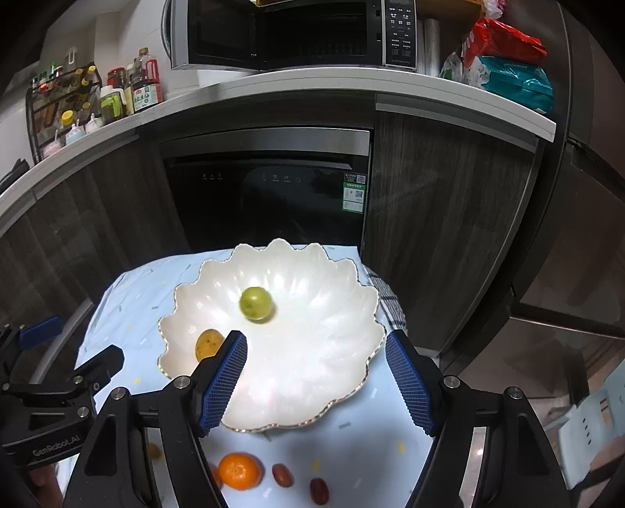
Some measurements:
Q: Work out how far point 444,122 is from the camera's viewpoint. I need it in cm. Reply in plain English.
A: Measured from the camera, point 444,122 is 30.6cm away.
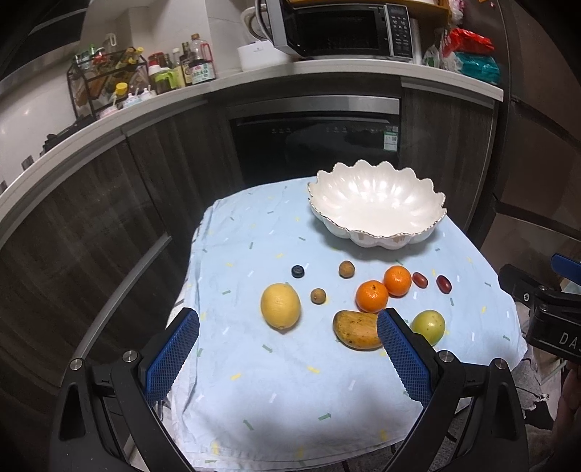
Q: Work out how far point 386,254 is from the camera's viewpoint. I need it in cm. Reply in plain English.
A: Measured from the camera, point 386,254 is 36.7cm away.
